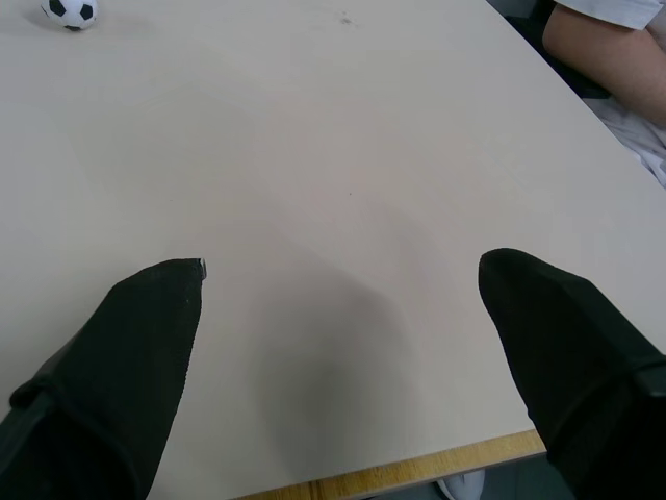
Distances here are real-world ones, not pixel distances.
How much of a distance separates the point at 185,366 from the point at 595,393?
7.8 centimetres

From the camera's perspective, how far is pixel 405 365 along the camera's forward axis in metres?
0.118

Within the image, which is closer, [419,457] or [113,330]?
[113,330]

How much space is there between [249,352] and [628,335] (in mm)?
84

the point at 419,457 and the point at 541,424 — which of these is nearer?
the point at 541,424

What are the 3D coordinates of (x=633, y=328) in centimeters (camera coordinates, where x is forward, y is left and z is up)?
(6.4, -4.7, -1.2)

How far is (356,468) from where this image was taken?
0.102 meters

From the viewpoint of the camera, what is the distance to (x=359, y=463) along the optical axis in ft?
0.339

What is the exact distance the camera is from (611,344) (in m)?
0.060

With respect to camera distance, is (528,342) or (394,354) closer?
(528,342)

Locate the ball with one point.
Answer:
(71,11)

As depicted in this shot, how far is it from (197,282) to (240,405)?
0.109 ft

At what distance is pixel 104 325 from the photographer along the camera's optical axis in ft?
0.208

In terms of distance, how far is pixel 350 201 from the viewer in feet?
0.518

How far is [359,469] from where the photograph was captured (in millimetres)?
103

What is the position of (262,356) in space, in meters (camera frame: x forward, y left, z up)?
(0.112, 0.018, -0.029)

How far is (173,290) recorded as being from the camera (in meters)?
0.082
